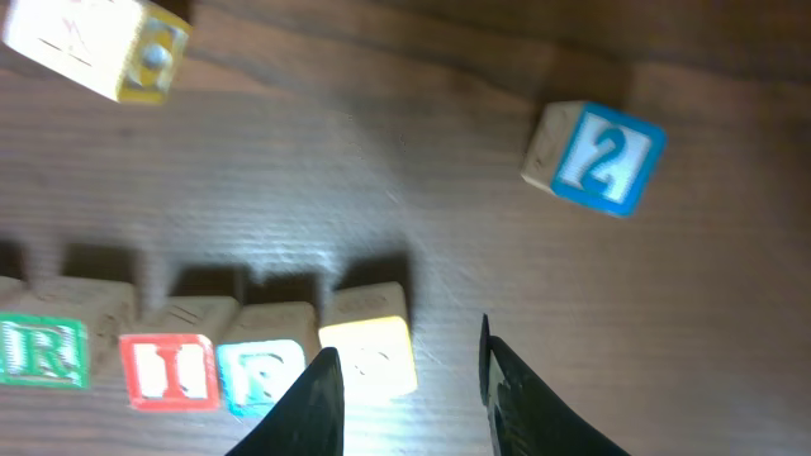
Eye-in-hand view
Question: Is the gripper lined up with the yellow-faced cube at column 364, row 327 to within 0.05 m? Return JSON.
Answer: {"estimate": true}

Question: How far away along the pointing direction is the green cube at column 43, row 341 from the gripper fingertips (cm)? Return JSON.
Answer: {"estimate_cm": 3.6}

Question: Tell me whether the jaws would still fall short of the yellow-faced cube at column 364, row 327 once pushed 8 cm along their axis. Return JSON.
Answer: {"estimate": false}

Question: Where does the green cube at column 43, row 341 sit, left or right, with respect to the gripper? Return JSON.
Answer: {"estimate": "left"}

